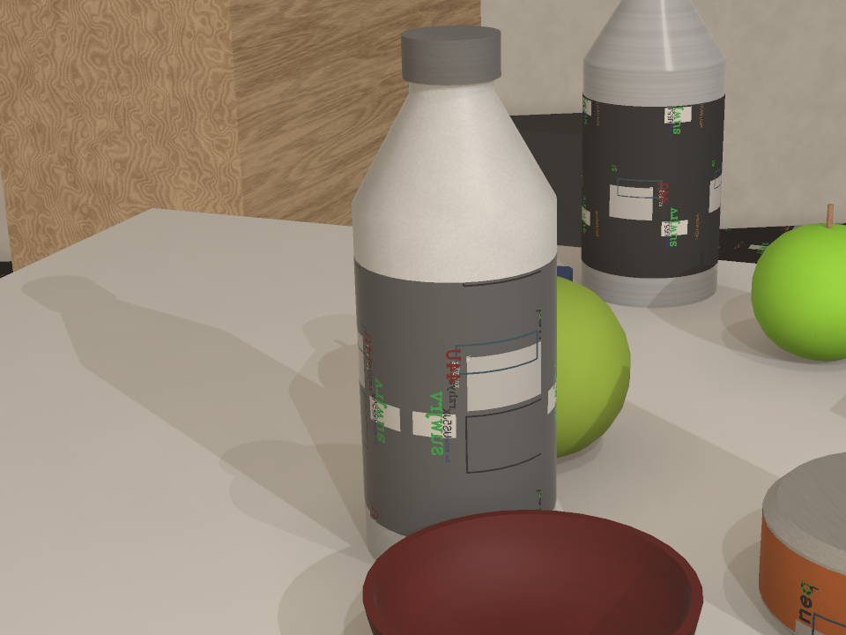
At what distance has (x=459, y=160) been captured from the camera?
43.4 cm

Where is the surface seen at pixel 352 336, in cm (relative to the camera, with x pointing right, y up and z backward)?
(-3.3, -0.9, -68.9)

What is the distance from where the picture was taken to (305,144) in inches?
69.20

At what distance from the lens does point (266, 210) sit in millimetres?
1687

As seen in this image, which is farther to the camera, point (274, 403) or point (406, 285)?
point (274, 403)

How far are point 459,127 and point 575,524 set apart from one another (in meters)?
0.126

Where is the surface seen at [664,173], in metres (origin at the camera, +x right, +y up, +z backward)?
(0.113, 0.067, -0.693)

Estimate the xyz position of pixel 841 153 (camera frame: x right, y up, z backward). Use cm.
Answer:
(111.5, 43.8, -395.1)

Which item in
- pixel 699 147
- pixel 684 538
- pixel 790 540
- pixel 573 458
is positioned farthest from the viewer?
pixel 699 147

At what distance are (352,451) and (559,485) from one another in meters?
0.083

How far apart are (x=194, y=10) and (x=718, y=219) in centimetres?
98.4

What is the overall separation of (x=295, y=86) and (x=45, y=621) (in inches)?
51.77

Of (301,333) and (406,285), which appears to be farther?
(301,333)

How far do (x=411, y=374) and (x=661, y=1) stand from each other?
1.012 ft

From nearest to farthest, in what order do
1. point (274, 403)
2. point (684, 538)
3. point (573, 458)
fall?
point (684, 538) → point (573, 458) → point (274, 403)

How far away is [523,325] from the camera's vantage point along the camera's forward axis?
0.448 m

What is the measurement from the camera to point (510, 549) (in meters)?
0.456

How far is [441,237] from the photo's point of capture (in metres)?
0.432

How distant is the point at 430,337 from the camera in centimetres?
44.3

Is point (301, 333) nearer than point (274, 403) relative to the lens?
No

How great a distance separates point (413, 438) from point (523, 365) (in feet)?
0.133

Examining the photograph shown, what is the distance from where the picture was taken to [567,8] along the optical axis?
12.380 ft

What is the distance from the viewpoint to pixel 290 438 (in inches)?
22.87
